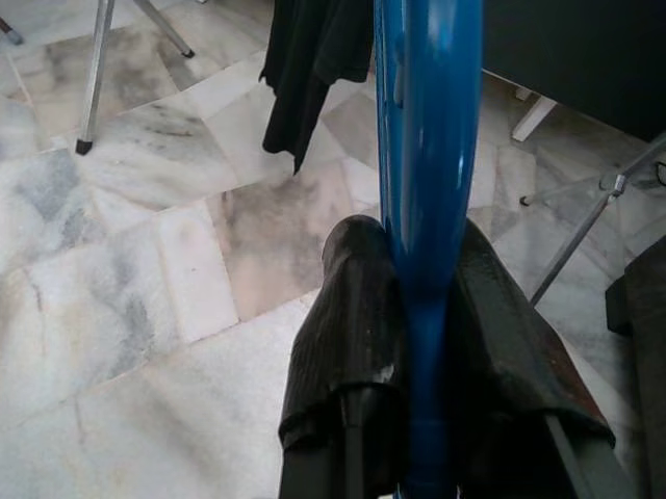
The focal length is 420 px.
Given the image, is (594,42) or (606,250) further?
(606,250)

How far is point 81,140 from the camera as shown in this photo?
0.899 meters

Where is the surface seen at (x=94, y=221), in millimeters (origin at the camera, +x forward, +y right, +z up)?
(840, -476, 45)

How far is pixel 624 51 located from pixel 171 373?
112.7 centimetres

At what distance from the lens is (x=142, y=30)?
117.3 cm

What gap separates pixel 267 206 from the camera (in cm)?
95.2

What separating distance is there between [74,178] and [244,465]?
2.185ft

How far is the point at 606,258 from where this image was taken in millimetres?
1126

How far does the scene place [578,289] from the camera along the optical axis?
103.8 cm

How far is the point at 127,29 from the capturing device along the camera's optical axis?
116.2cm

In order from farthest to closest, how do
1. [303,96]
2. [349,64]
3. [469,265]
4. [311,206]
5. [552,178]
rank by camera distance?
1. [552,178]
2. [311,206]
3. [303,96]
4. [349,64]
5. [469,265]

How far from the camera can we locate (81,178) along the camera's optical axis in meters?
0.883

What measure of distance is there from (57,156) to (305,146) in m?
0.536

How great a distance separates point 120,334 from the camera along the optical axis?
29.13 inches

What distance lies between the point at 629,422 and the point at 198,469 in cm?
85.2

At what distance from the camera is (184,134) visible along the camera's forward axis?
1008 mm

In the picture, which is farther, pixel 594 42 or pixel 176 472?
pixel 594 42

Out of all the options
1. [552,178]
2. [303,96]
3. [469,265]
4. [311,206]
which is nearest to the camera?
[469,265]

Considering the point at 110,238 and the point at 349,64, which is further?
the point at 110,238

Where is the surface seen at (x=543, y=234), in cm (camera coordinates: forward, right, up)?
(110.9, 55.9, 2.7)

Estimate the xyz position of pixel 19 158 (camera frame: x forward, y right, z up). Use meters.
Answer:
(0.875, -0.651, 0.180)

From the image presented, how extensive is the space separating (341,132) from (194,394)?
0.748m

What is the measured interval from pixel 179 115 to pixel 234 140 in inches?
5.92
